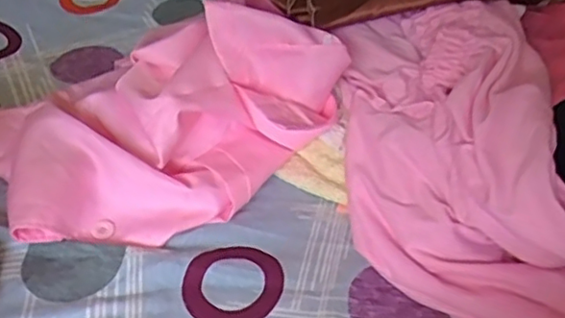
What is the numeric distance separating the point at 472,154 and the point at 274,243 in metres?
0.20

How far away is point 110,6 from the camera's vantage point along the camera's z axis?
93.2cm

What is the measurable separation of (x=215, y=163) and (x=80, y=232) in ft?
0.49

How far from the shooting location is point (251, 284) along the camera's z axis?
0.58 metres

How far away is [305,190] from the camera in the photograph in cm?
67.5

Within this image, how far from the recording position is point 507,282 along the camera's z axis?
562 mm

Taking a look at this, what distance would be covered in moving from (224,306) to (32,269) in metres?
0.18

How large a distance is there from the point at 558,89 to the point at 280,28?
0.905 ft

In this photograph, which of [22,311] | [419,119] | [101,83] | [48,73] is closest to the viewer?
[22,311]

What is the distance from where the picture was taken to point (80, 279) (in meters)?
0.57

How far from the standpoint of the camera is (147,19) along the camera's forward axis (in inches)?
35.82

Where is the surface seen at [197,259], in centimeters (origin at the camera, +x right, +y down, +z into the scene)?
(-8.1, 9.6, 59.8)

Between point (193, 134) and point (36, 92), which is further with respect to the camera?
point (36, 92)

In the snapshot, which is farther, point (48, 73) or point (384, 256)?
point (48, 73)

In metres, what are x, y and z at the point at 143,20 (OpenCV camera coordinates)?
(-0.200, -0.199, 0.908)

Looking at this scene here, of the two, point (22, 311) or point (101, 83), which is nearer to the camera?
point (22, 311)

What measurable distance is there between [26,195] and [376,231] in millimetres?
326

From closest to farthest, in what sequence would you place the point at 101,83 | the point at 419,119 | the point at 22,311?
1. the point at 22,311
2. the point at 419,119
3. the point at 101,83

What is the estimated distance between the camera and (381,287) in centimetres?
59.5

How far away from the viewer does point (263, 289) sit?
23.00 inches

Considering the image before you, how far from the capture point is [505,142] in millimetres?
524

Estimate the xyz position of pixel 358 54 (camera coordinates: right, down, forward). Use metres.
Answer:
(0.081, -0.111, 0.684)

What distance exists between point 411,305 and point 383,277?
0.114 ft
